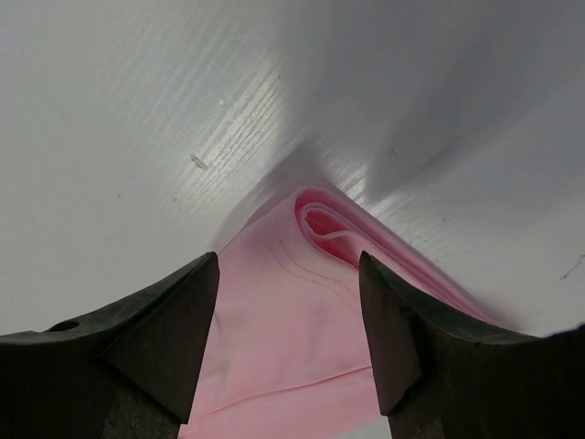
Depth of point (220, 21) from the viewer? (in inches) Just the number.
5.2
Tell me how far it is between point (218, 408) and point (17, 42). (in inches) Just the number.
11.1
distance camera point (130, 150)
(in inches) Just the number.
6.7
How far does the camera sit from point (356, 146)? (in inches) Just the number.
5.9
Please tell me the depth of point (218, 408) as seen from the camera. (in inches) Just the number.
11.8
Camera distance of point (17, 238)? (in inches) Just the number.
8.8
